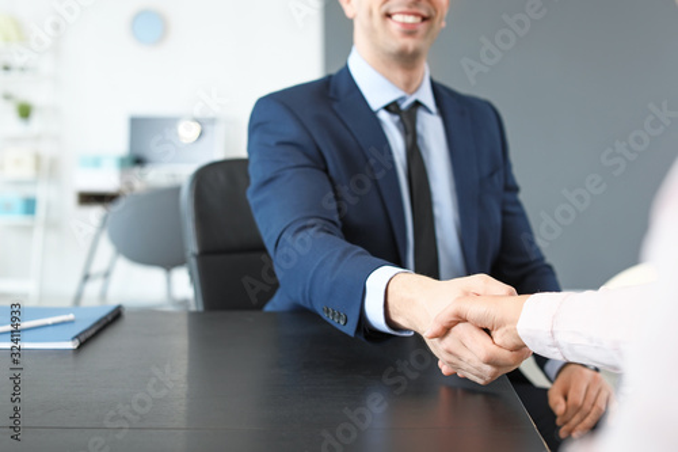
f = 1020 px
The estimated depth of the white shirt sleeve at <582, 325> from the camera is 4.2 feet.
Given the white shirt cuff at <379, 300> and the suit jacket lapel at <372, 148>, the farther one from the lens is the suit jacket lapel.
The suit jacket sleeve at <303, 219> has a depth from the camera of 5.9 feet.
Point <259, 155> appears at a camera distance of 6.4 feet.
From the lens, the navy blue suit jacket is about 6.2 feet away.
Of point <335, 125> and point <387, 291>, the one sitting further away is point <335, 125>.
The segment joining the suit jacket lapel at <372, 148> and the white shirt sleeve at <582, 325> has a length of 2.5 feet.
